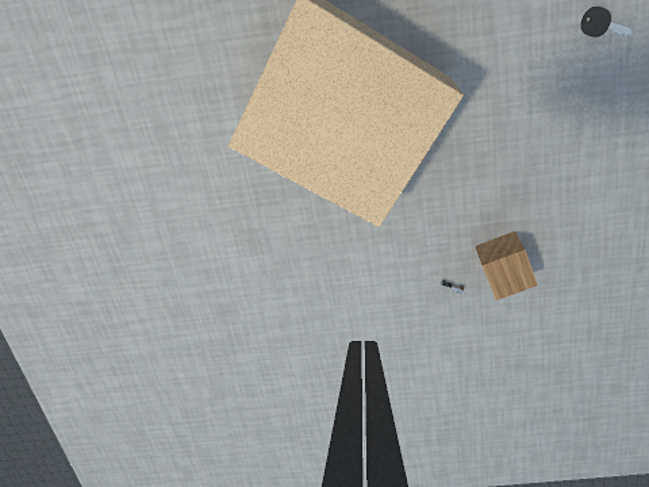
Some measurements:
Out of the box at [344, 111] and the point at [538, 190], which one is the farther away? the point at [538, 190]
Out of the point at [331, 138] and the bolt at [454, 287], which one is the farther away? the bolt at [454, 287]
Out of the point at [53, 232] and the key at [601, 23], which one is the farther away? the point at [53, 232]
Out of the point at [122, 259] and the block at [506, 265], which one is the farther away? the point at [122, 259]
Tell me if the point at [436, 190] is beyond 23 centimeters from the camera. yes
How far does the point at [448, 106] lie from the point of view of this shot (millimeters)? 406 millimeters
